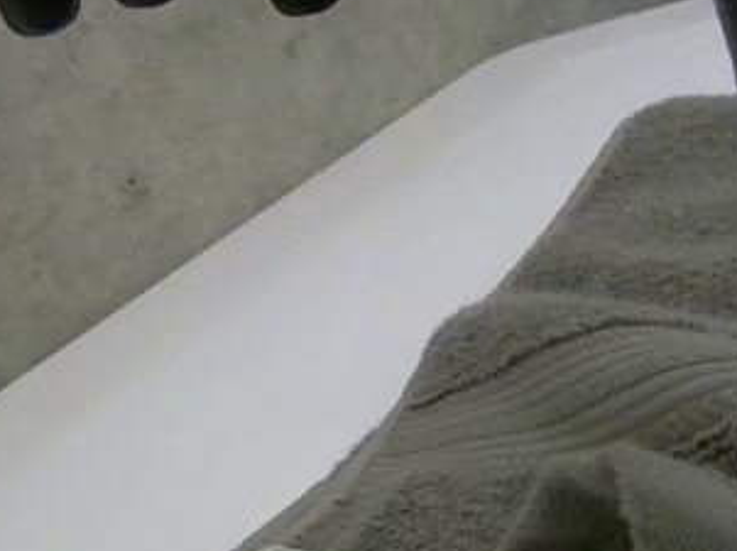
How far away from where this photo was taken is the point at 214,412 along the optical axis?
1.450 feet

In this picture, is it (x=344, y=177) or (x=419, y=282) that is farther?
(x=344, y=177)

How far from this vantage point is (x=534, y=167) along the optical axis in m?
0.580

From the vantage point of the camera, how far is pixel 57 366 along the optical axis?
25.59 inches

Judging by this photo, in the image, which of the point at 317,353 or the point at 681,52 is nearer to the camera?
the point at 317,353

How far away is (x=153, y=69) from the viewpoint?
0.755m

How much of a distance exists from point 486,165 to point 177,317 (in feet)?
0.736

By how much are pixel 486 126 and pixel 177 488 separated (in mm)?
434

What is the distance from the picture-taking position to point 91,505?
0.409 metres

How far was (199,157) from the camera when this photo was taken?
0.781 metres

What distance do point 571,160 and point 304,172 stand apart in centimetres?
33.6

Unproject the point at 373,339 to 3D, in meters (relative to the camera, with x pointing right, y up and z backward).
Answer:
(0.002, -0.029, -0.438)

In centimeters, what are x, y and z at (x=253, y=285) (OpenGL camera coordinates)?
(-7.4, -0.6, -61.0)

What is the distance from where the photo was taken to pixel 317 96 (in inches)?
33.93

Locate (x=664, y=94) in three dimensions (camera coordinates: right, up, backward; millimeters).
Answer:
(180, 110, -597)

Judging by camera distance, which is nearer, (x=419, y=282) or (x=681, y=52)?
(x=419, y=282)

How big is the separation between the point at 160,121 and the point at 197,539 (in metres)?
0.481

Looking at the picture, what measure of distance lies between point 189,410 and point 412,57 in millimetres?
569

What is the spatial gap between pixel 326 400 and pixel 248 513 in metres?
0.071

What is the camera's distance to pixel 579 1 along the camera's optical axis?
1.112 metres

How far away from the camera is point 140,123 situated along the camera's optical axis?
747mm
